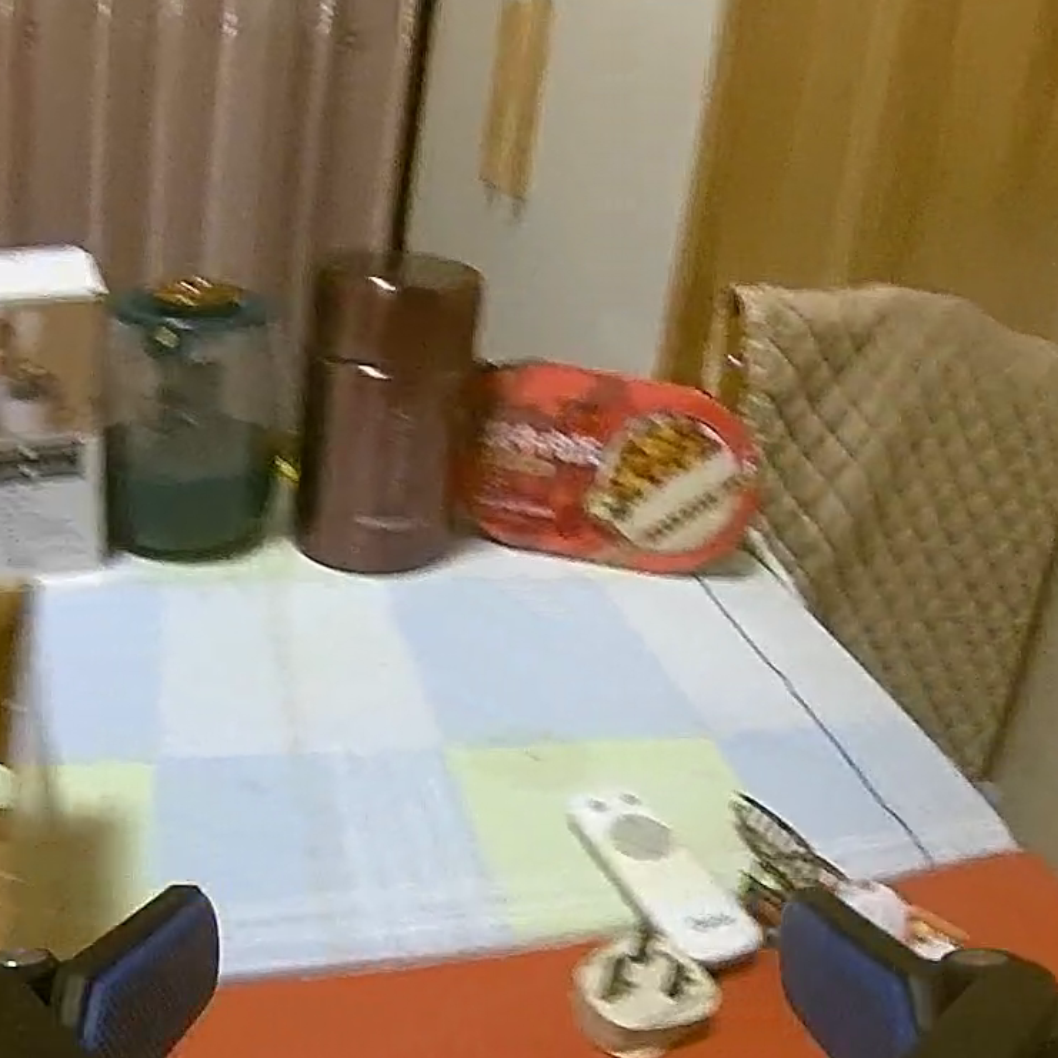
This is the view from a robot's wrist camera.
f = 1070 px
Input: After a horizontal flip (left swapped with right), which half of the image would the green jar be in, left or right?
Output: right
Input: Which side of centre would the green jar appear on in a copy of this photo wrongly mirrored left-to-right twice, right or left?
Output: left
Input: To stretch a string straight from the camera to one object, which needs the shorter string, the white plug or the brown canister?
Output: the white plug
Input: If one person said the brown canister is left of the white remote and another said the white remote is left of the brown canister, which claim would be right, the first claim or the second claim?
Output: the first claim
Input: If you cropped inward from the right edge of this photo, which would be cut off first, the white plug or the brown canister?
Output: the white plug
